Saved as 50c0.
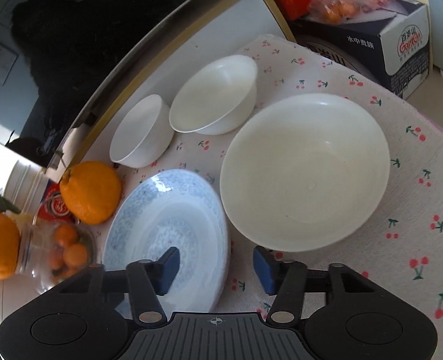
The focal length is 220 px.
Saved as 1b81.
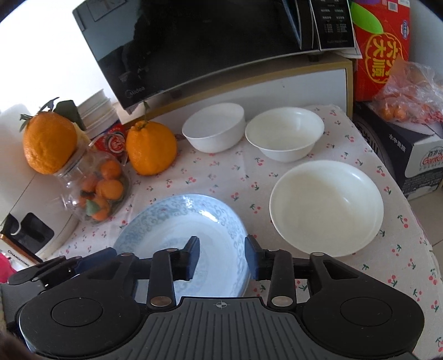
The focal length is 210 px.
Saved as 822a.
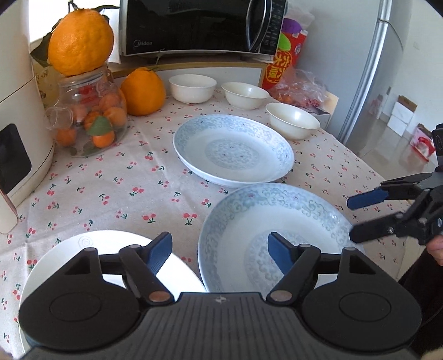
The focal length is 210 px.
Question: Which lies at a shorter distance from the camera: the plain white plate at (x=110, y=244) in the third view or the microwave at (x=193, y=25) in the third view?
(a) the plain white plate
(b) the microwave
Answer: (a)

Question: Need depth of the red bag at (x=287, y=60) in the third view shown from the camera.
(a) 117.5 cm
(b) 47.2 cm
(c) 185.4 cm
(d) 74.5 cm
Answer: (d)

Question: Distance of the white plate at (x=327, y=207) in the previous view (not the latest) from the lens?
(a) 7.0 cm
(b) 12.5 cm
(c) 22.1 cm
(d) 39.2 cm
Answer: (c)

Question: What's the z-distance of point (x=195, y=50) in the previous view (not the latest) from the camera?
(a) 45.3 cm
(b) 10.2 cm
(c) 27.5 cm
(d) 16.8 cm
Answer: (c)

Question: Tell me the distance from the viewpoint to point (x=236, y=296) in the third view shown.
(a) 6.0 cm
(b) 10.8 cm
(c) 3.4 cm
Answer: (a)

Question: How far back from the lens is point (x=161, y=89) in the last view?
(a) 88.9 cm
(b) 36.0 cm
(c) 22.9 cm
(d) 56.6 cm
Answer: (b)

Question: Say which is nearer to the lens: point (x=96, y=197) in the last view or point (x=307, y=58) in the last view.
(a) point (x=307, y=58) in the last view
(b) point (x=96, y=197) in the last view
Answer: (b)

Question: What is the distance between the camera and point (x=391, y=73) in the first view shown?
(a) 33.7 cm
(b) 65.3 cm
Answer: (a)

